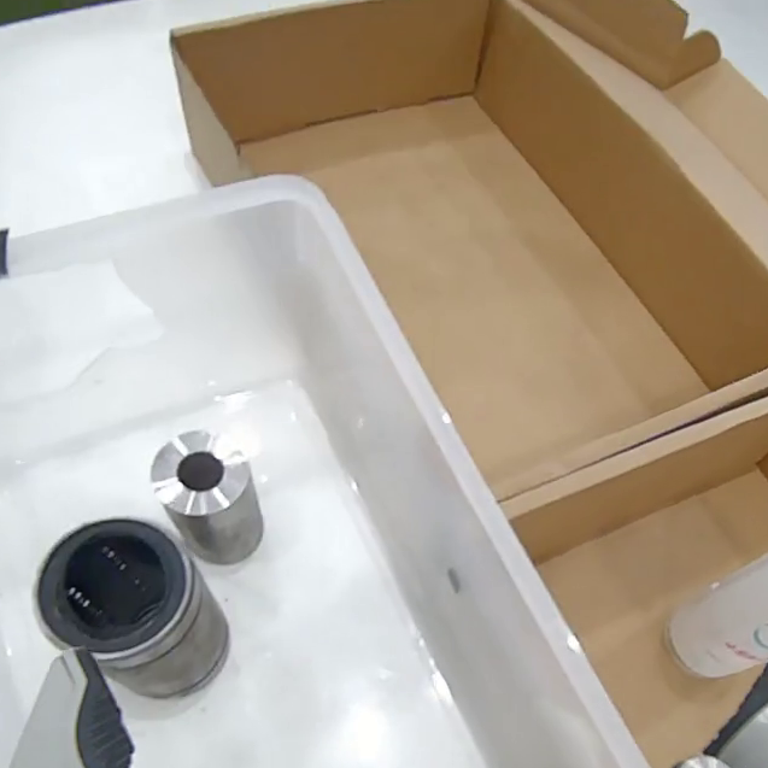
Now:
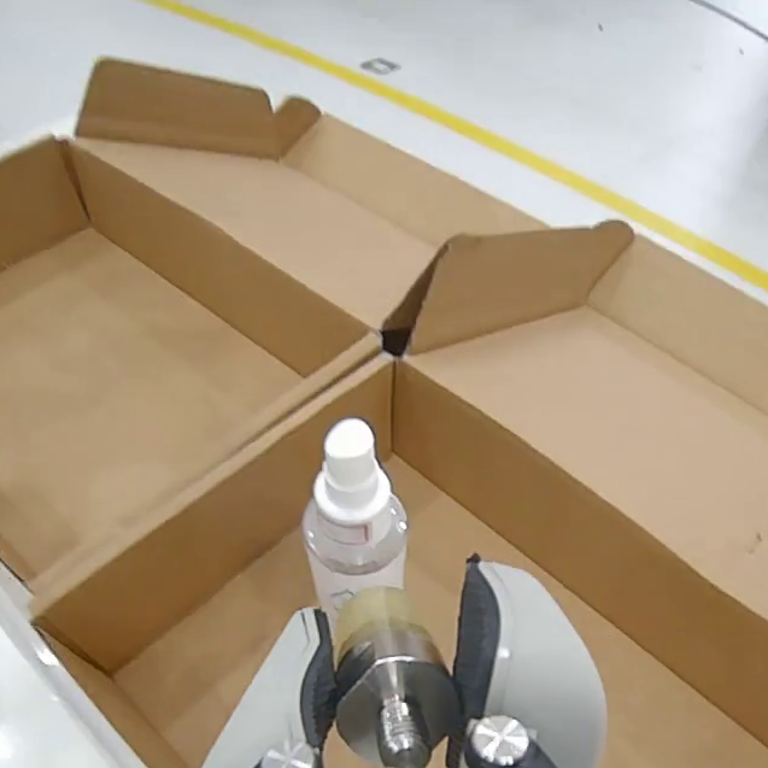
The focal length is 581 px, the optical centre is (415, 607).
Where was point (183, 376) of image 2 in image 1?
[555, 301]
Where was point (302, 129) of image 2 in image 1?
[699, 67]
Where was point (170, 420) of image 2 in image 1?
[537, 344]
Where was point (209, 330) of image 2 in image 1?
[585, 259]
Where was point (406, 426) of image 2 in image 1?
out of view
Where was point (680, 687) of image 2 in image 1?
out of view
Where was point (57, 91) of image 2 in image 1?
out of view
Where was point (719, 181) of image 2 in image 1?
out of view
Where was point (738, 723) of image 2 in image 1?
out of view
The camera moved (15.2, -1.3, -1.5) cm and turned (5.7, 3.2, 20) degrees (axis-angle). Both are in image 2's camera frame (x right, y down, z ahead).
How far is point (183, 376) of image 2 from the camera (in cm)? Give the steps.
Same point in image 1: (555, 301)
Lens distortion: small
Without the rotation = (555, 301) rotated by (-5.7, -3.2, -20) degrees = (419, 350)
Disparity in x = 419 - 183 = 236 px
Pixels from centre = 419 - 415 = 4 px
Depth = (focal length * move right - pixels from centre * move ahead) / disparity = (581 * 15.2 - 4 * (-1.5)) / 236 = (8831.2 - (-6)) / 236 = 8837.2 / 236 = 37.4 cm
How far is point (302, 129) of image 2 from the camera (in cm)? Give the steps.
Same point in image 1: (699, 67)
Lens distortion: too large to triangulate
Depth ≈ 51.2 cm
